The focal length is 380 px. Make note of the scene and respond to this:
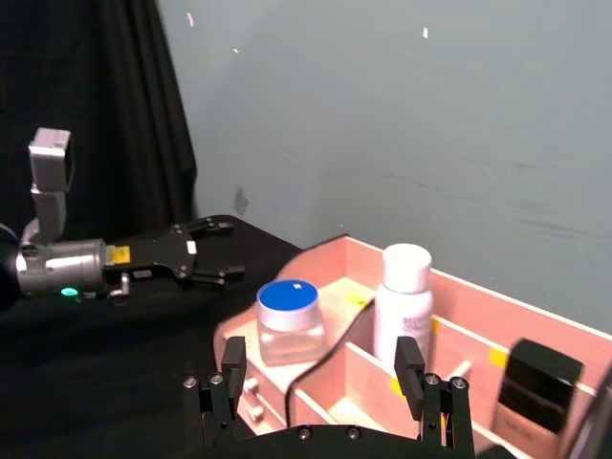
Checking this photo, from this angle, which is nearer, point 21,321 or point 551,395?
point 551,395

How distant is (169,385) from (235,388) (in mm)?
332

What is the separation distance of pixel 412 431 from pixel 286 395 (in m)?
0.098

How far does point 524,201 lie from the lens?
16.10 inches

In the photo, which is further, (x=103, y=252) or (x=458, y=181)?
(x=458, y=181)

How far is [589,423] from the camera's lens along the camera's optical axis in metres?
0.206

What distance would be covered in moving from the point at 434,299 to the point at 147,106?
0.871 m

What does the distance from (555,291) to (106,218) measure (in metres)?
0.981

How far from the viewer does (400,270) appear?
272 mm

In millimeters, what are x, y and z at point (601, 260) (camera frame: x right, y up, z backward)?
(293, -30, -368)

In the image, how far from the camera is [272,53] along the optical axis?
668 mm

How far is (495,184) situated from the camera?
1.404ft

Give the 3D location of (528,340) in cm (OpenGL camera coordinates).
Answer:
(14.9, -7.4, -24.7)

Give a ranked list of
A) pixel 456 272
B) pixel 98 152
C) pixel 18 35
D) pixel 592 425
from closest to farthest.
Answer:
1. pixel 592 425
2. pixel 456 272
3. pixel 18 35
4. pixel 98 152

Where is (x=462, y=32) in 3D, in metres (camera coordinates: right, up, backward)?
(0.176, 0.217, -0.412)

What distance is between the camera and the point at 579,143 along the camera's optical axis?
0.356m

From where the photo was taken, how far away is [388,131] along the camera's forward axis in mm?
522

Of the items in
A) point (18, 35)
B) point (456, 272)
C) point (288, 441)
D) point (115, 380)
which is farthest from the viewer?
point (18, 35)

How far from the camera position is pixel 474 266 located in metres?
0.474

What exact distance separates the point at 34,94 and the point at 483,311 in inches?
37.61

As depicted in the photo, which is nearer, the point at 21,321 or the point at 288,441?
the point at 288,441

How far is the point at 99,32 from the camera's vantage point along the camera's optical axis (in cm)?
88.0

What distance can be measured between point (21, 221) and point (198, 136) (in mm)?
449
